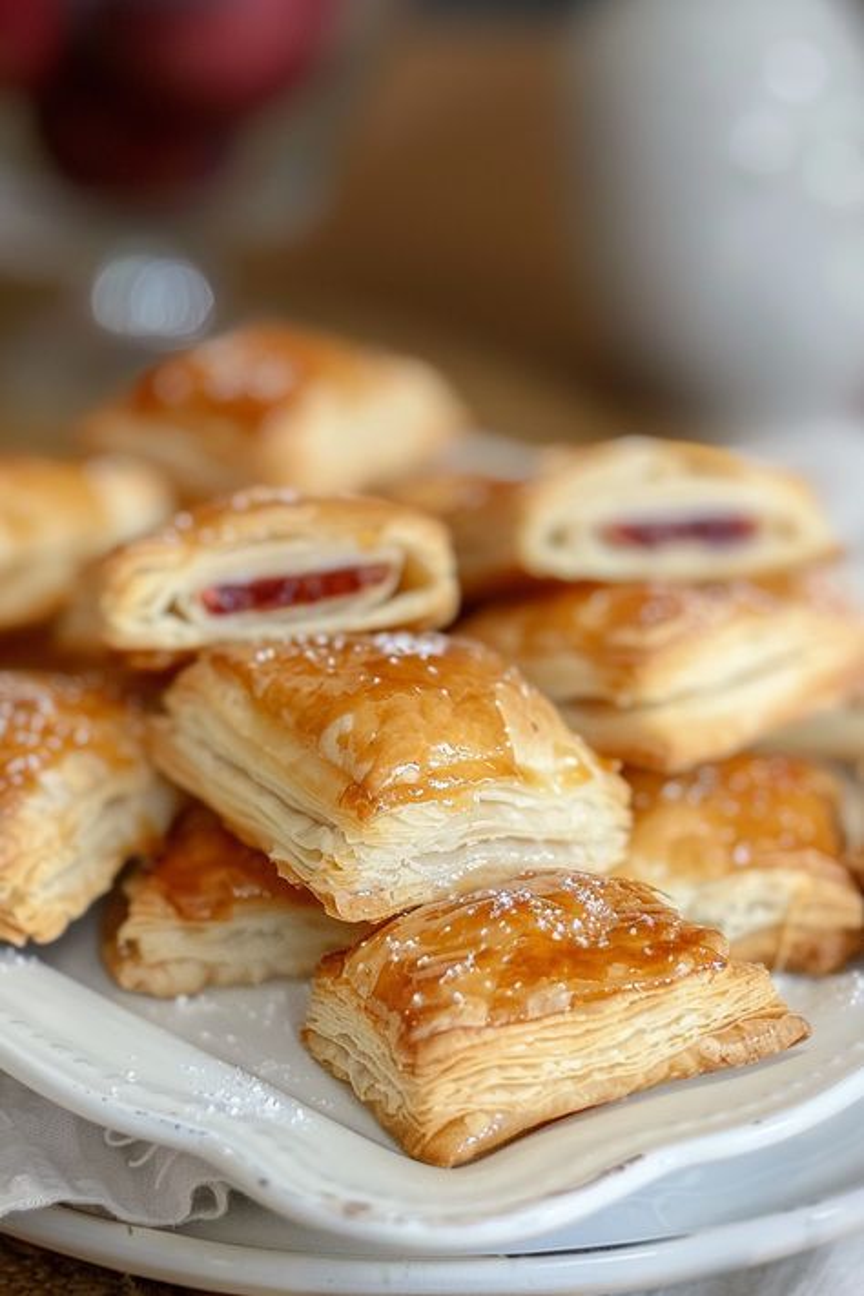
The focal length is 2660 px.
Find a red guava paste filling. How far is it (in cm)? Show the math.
Position in the image: (290, 589)
Edges: (203, 602), (389, 575)
Size in pixels = sqrt((389 - 203)**2 + (602 - 575)**2) = 188 px
Real size ~ 3.2 cm
Depth = focal length * real size / size in pixels = 2660 * 3.2 / 188 = 45.3 cm
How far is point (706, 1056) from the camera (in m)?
0.386
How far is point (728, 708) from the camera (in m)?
0.461
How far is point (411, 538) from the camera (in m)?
0.457
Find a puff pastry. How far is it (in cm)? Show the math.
Position in the image: (534, 1008)
Edges: (305, 1038), (768, 979)
Size in pixels = sqrt((768 - 305)**2 + (1038 - 979)**2) = 467 px
Real size ~ 6.7 cm
Depth = focal length * real size / size in pixels = 2660 * 6.7 / 467 = 38.2 cm
